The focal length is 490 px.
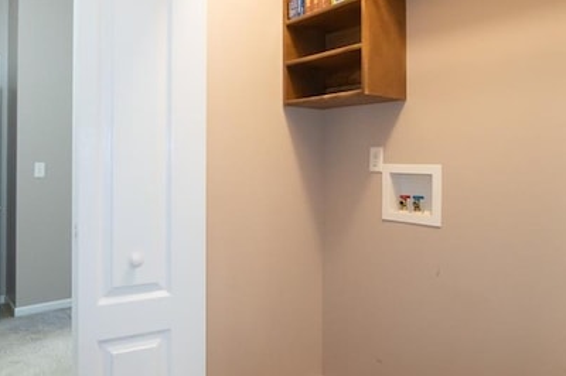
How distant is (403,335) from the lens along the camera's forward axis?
219 centimetres

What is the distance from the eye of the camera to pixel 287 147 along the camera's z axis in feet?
8.00

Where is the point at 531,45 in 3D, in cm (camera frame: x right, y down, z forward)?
(87, -50, 178)

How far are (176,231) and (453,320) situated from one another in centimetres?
121

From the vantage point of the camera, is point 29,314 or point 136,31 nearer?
point 136,31

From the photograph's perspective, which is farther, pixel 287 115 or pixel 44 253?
pixel 44 253

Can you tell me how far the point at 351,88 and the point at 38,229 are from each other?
2.97 metres

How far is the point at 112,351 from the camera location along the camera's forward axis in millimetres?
1391

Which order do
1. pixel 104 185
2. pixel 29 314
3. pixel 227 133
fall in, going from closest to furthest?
pixel 104 185
pixel 227 133
pixel 29 314

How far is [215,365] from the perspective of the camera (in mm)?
2207

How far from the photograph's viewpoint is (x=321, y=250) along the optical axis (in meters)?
2.57

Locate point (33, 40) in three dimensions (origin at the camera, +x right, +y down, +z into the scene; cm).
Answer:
(-203, -120, 388)

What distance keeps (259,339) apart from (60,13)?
3.27 metres

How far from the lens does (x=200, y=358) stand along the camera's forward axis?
5.12 ft

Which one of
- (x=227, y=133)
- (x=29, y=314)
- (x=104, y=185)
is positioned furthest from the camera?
(x=29, y=314)

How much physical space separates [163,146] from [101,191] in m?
0.24

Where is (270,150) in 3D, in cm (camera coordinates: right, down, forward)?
(-6, -18, 237)

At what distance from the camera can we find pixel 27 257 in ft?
12.8

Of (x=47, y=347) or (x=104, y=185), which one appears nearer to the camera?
(x=104, y=185)

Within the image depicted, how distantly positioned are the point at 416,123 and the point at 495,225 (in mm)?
542

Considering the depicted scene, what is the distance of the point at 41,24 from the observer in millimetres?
3932

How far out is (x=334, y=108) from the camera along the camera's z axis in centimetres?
246

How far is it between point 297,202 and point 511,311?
1075mm
